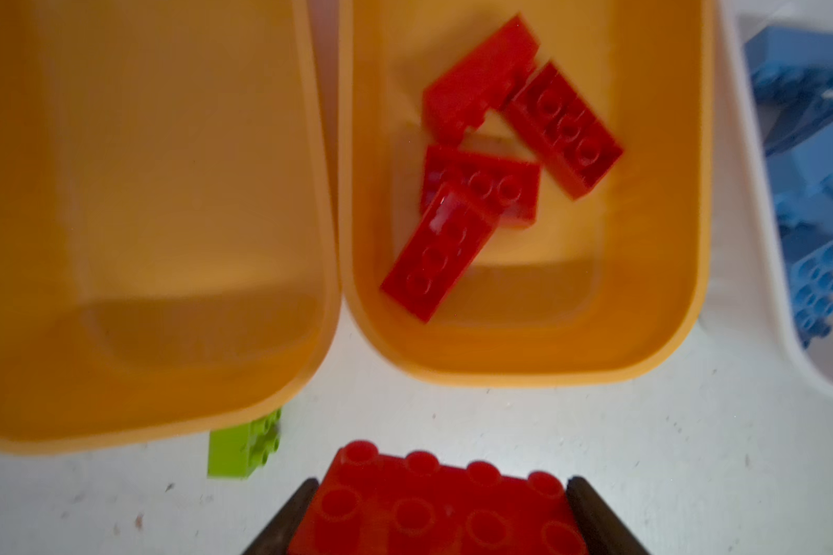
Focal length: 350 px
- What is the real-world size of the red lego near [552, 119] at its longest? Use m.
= 0.063
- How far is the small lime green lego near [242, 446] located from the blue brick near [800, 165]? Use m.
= 0.294
